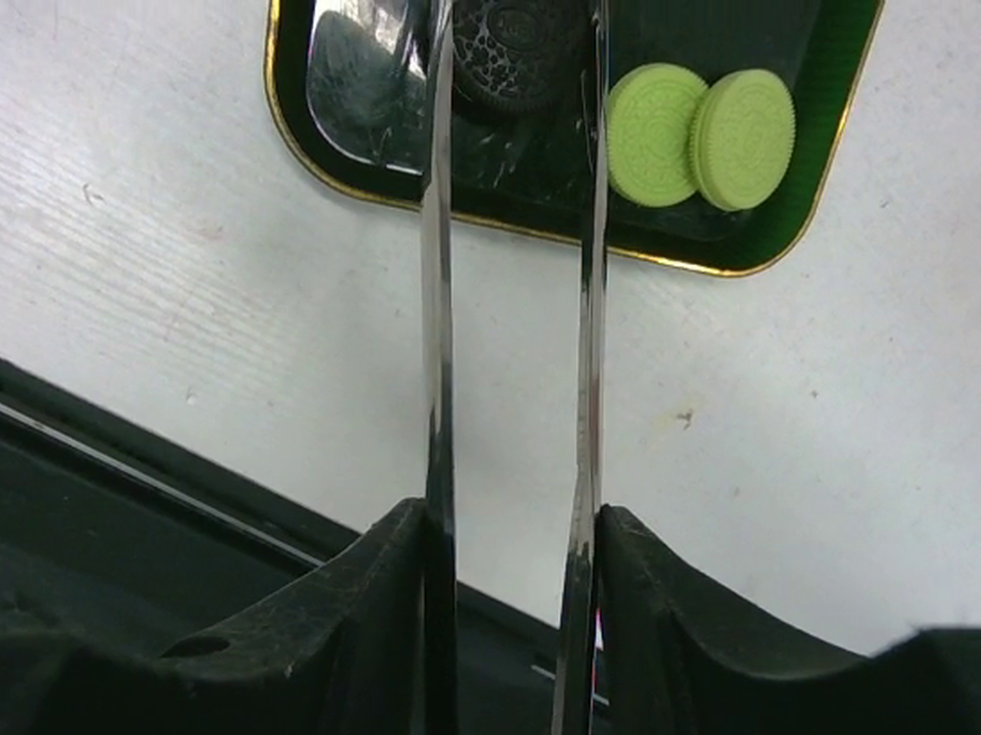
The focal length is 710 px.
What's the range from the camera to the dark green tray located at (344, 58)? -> 20.7 cm, roughly.
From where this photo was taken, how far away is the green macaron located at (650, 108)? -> Roughly 22.7 cm.
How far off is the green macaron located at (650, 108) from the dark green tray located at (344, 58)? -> I get 9.6 cm.
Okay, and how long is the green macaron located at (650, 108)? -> I'd say 4.4 cm.
